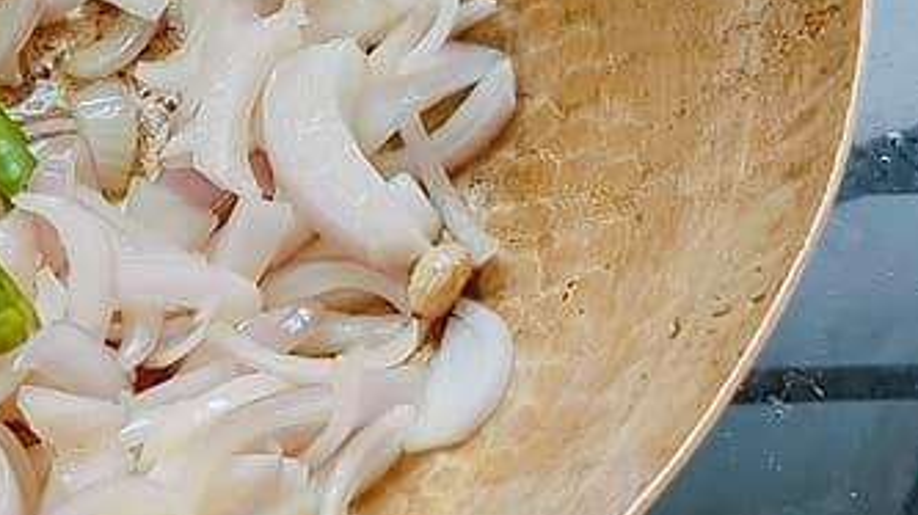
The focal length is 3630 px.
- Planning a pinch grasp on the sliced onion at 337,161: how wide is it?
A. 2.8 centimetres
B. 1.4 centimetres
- B.
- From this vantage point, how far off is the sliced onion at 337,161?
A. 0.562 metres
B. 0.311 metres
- A.
